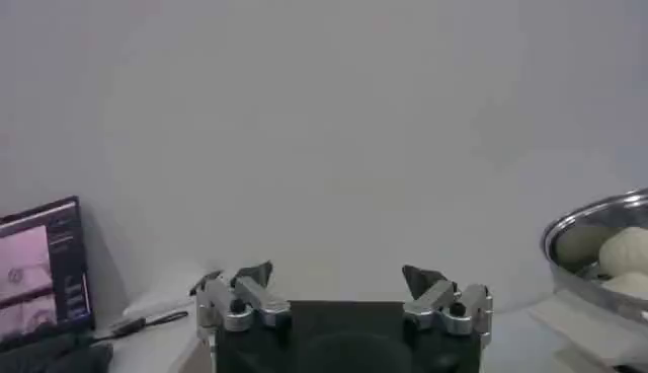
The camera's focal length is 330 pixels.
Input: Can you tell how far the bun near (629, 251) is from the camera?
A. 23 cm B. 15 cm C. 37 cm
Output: C
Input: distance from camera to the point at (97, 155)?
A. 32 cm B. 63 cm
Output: B
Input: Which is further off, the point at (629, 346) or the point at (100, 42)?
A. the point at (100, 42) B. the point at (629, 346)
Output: A
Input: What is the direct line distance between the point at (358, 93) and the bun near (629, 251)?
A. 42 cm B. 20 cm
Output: A
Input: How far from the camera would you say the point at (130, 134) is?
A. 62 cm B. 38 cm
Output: A
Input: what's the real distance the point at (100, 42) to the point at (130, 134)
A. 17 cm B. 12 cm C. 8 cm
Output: A
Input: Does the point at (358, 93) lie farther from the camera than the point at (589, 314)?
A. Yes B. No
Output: A
